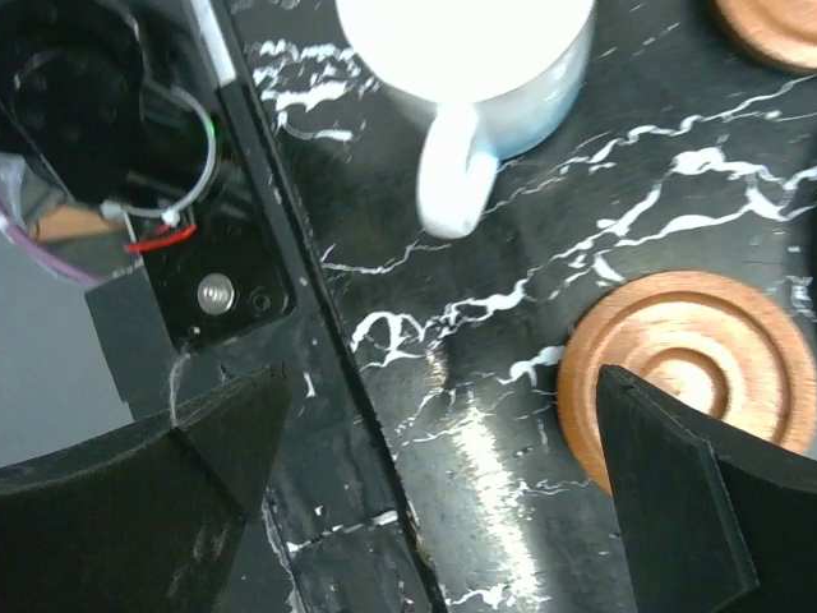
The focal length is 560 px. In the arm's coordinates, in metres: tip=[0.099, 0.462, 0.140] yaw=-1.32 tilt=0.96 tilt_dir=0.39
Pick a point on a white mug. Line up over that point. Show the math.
White mug: at (475, 60)
Spot straight below the gripper: (493, 367)
Gap right in the picture: about 0.008 m (measured in the arm's xy plane; from this camera angle, the point appears left of the landing spot)
Gap up in the picture: about 0.100 m
Picture right, in the arm's axes = (cos(yaw), sin(yaw)) = (cos(-1.32), sin(-1.32)) = (0.248, -0.969)
Picture up, in the arm's axes = (-sin(yaw), cos(yaw)) = (0.969, 0.248)
Move = gap right * picture right + gap up * picture up = 0.008 * (0.248, -0.969) + 0.100 * (0.969, 0.248) = (0.099, 0.017) m
Goal = tip + move = (0.099, 0.462) + (0.099, 0.017) = (0.198, 0.479) m
Length of the move = sqrt(0.099^2 + 0.017^2) = 0.100 m
Lined up to begin with (within 0.02 m)? 0.100 >= 0.02, so no
